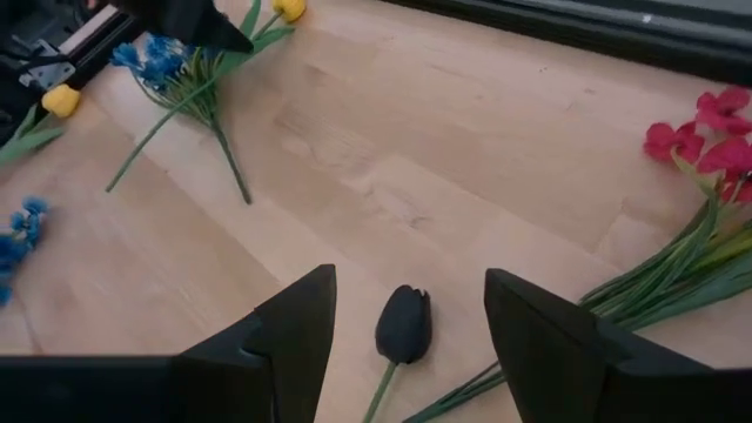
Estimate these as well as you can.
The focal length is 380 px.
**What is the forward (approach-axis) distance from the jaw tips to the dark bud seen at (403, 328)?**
8.9 cm along the approach axis.

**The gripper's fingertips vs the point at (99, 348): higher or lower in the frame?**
The gripper's fingertips are higher in the frame.

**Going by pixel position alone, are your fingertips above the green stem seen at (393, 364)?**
Yes.

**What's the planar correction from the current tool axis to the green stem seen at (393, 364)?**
You'd move 0.1 cm to the left and 11.3 cm down.

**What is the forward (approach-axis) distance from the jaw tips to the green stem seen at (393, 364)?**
9.0 cm along the approach axis.

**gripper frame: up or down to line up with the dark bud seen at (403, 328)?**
To aim directly at the dark bud seen at (403, 328), the end effector must shift, in its own frame, down.

